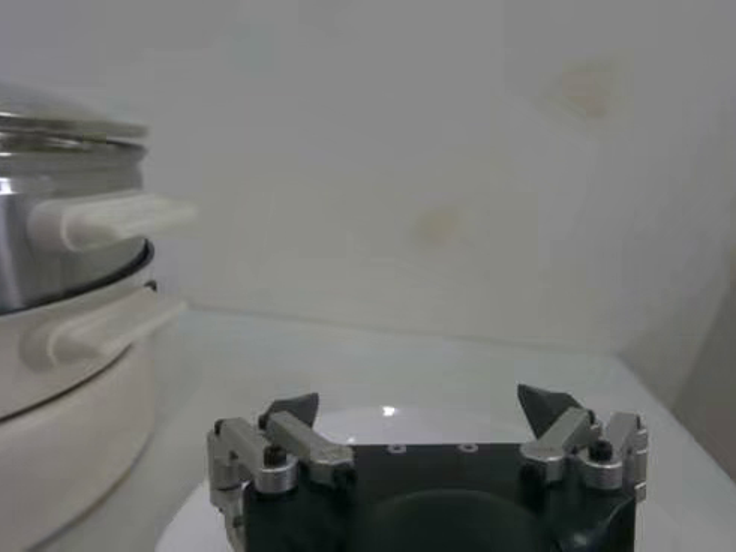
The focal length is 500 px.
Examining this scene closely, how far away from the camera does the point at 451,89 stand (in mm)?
558

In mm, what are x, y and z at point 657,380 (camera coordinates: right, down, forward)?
(382, 138, 624)

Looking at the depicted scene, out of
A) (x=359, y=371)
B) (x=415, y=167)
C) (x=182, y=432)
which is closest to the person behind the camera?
(x=182, y=432)

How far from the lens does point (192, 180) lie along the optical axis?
24.22 inches

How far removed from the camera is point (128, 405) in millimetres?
333

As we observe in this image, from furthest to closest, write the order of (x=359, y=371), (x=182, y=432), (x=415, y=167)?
(x=415, y=167), (x=359, y=371), (x=182, y=432)

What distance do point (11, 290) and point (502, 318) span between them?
51.4cm

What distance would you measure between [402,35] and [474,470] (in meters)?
0.52

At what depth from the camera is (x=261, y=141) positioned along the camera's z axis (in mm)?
595

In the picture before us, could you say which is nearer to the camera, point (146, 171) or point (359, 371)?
point (359, 371)

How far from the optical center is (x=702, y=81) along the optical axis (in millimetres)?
528

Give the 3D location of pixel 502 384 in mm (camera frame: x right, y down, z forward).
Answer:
(146, 117, 523)

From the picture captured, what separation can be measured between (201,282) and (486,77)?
42.8 centimetres

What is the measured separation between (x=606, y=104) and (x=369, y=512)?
557 mm

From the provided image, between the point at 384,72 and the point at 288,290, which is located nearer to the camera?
the point at 384,72

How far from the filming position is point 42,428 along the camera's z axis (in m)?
0.27

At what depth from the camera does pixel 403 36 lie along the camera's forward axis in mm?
549

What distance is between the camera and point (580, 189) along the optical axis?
571 millimetres

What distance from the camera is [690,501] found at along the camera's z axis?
36.1 centimetres

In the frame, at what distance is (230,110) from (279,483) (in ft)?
1.75

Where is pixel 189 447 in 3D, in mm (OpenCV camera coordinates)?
(-140, 135, 393)

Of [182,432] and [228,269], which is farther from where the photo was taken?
[228,269]

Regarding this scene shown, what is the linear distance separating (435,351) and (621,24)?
0.42 m
